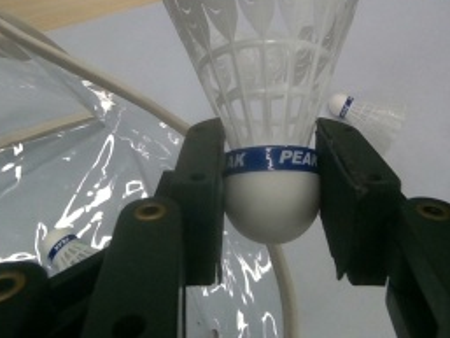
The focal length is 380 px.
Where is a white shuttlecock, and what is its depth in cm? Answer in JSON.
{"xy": [375, 114], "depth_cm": 40.0}
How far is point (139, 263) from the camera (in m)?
0.057
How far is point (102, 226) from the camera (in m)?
0.325
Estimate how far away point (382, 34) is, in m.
0.509
